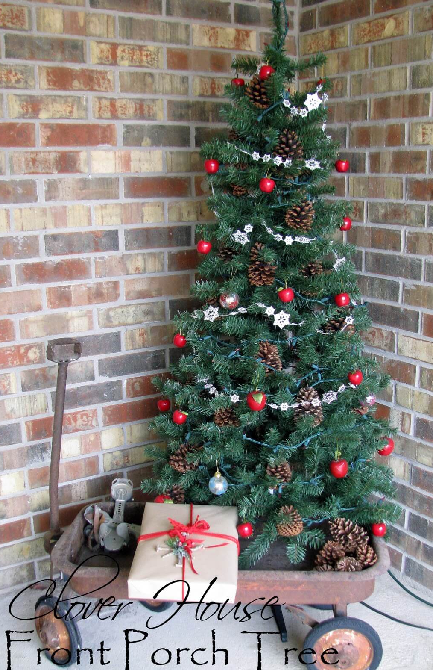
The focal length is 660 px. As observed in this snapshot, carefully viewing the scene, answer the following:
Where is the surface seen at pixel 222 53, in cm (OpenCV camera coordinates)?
(2, -99, 233)

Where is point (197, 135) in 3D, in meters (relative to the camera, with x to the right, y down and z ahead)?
(-0.07, -0.70, 2.33)

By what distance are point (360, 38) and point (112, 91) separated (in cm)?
85

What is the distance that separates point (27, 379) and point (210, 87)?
119 centimetres

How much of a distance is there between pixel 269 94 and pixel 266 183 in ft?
0.87

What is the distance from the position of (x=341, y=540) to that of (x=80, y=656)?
849mm

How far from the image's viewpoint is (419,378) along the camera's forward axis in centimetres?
217

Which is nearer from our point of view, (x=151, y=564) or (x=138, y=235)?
(x=151, y=564)

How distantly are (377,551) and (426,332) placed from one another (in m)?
0.70

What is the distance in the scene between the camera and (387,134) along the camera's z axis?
217 cm

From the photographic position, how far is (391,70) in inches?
83.8

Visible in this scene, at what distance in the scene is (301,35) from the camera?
2.47 metres

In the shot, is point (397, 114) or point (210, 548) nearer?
point (210, 548)

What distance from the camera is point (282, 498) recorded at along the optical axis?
6.57ft

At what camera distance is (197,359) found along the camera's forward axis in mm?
2061

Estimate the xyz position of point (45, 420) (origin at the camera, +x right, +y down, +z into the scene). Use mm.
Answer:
(-580, 288, 2244)

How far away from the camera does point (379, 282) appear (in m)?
2.26

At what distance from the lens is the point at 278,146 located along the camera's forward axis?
1.92m

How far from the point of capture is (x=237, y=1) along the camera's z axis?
234cm

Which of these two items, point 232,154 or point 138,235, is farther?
point 138,235

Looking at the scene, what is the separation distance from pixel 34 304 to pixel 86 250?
247mm
